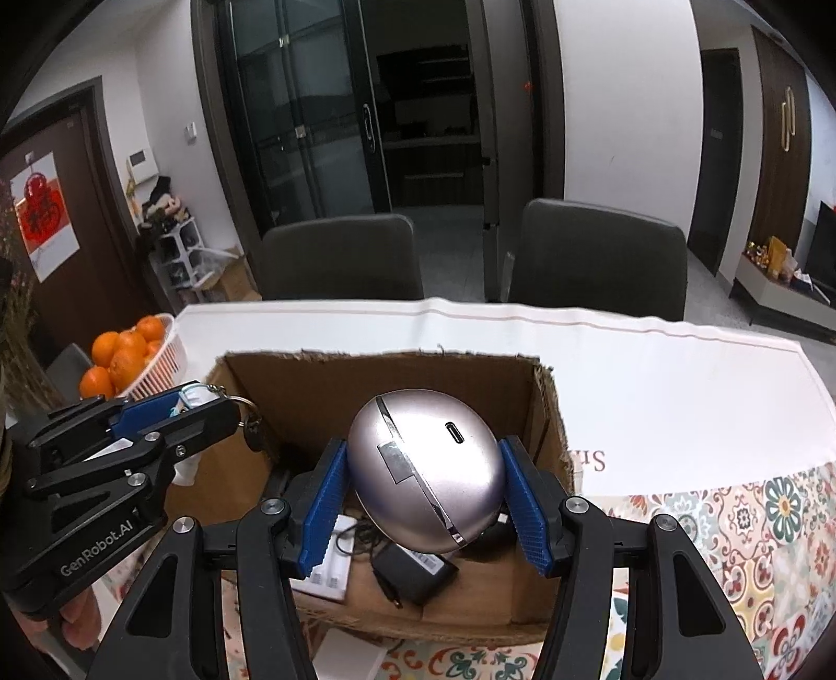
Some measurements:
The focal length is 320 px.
The estimated width of the silver egg-shaped case is 0.050 m.
